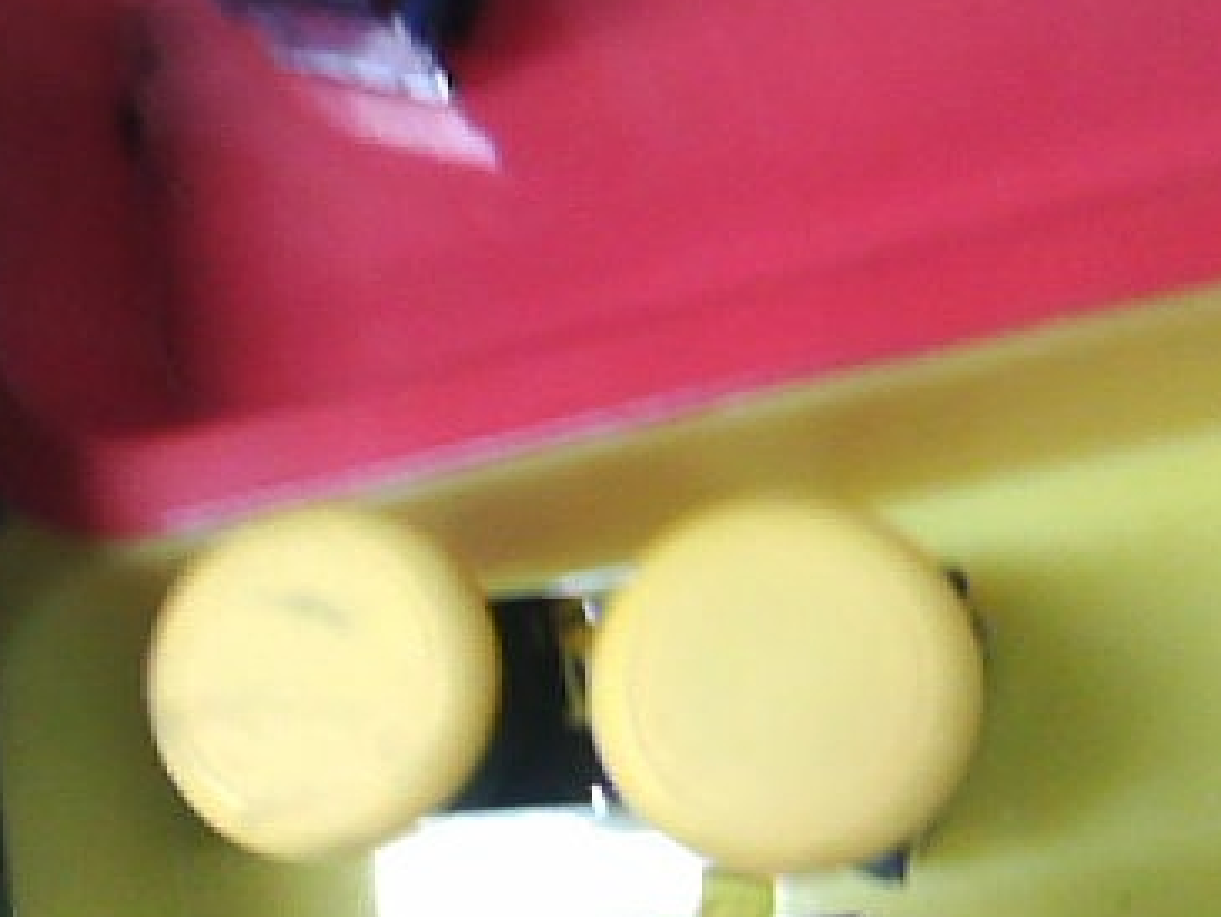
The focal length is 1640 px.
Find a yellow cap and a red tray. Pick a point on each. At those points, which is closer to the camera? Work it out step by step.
Yellow cap: at (326, 660), depth ≈ 17.3 cm
Red tray: at (817, 115), depth ≈ 24.8 cm
Comparison: 17.3 < 24.8
Answer: yellow cap
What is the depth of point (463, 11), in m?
0.254
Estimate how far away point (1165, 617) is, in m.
0.227
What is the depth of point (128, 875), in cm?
24.3
